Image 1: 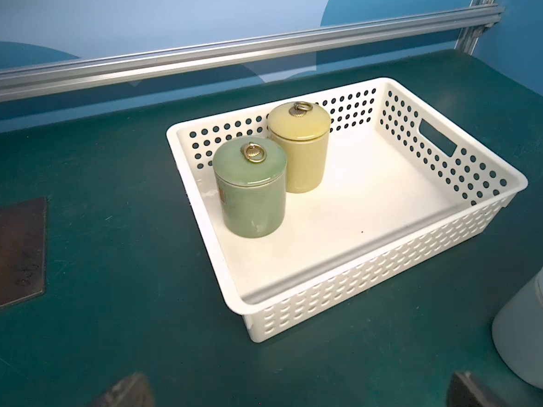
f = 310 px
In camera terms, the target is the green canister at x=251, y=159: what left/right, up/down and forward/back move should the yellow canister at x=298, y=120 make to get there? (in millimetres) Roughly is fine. left: 46 millimeters, down: 48 millimeters and back: 50 millimeters
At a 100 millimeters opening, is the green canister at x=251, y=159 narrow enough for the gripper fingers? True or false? true
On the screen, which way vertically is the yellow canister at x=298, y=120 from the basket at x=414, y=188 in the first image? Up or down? up
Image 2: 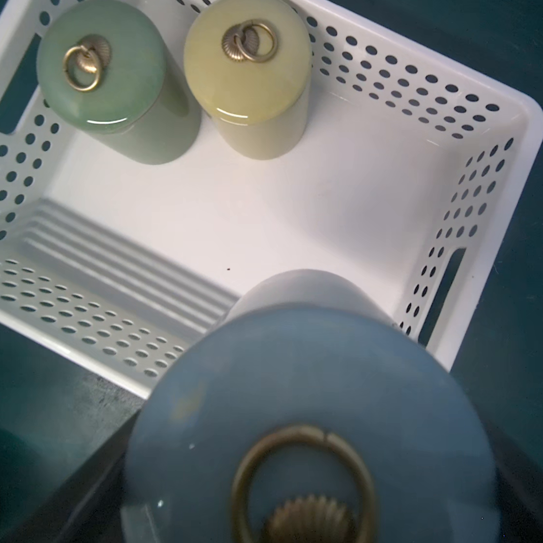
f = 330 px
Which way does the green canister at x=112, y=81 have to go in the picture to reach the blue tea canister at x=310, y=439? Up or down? down
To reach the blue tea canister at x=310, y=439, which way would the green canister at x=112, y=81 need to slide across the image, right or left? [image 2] right
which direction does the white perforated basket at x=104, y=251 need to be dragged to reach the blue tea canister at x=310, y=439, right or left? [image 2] right
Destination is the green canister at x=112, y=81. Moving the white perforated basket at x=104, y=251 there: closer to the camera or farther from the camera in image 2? closer
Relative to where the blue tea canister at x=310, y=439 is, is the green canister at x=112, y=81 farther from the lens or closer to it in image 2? farther
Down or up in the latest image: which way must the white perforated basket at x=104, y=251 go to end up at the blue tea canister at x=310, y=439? down
